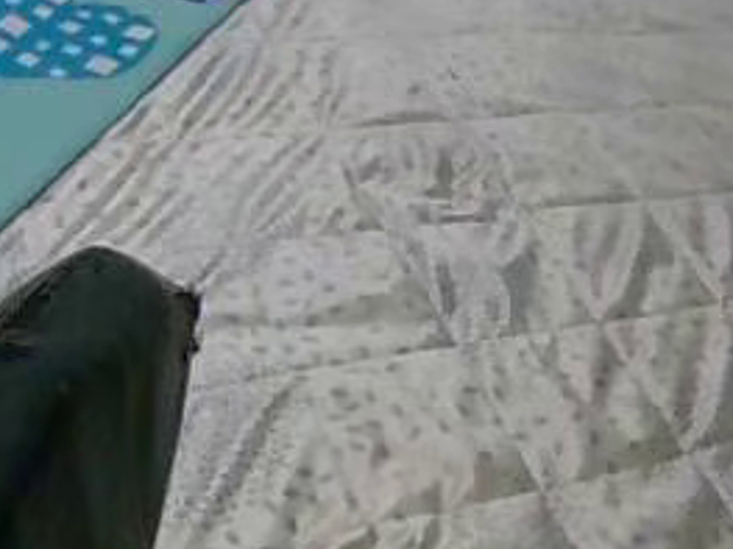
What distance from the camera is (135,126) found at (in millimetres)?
664

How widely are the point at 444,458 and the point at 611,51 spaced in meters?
0.415

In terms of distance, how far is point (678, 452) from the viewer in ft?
1.913

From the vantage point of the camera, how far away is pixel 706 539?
548 millimetres

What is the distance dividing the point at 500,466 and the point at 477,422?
0.089 ft

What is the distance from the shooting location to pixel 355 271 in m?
0.622

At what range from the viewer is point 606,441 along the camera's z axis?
579mm

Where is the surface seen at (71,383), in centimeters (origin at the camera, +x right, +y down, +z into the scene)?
(-1.9, 0.7, 7.5)

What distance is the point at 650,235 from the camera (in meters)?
0.702

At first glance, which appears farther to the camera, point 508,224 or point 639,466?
point 508,224

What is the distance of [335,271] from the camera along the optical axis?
61.9cm

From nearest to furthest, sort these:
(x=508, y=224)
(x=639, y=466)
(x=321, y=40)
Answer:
(x=639, y=466)
(x=508, y=224)
(x=321, y=40)

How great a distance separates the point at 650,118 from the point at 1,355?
762 millimetres

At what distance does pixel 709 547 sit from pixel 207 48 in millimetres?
425

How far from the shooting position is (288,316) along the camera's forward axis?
23.24 inches

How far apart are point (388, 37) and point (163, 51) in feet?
0.522

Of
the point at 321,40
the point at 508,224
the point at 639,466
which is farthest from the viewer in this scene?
the point at 321,40

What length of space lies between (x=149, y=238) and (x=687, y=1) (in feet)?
1.761

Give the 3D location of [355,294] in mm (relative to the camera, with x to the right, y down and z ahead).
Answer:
(-5, 11, 610)

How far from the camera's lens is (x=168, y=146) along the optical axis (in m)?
0.660

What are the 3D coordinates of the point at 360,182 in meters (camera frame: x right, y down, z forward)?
(-0.002, -0.053, 0.676)

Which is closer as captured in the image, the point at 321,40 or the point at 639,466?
the point at 639,466

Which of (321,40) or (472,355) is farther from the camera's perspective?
(321,40)
